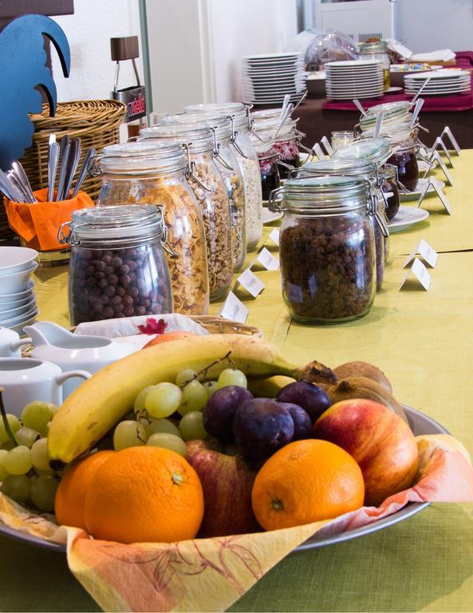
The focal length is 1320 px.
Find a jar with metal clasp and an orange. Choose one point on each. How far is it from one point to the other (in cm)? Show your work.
Jar with metal clasp: at (175, 203), depth ≈ 132.4 cm
Orange: at (144, 497), depth ≈ 82.9 cm
Difference in the image plane ≈ 22.3 cm
Depth difference = 132.4 - 82.9 = 49.5 cm
Total distance = sqrt(difference in the image plane^2 + depth difference^2) = sqrt(22.3^2 + 49.5^2) = 54.3 cm
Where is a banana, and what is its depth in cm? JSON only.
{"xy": [153, 370], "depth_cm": 93.9}
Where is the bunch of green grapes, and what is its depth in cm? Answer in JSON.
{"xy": [172, 411], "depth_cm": 89.2}
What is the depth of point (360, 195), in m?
1.34
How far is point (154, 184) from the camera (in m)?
1.32
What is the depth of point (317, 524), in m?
0.82
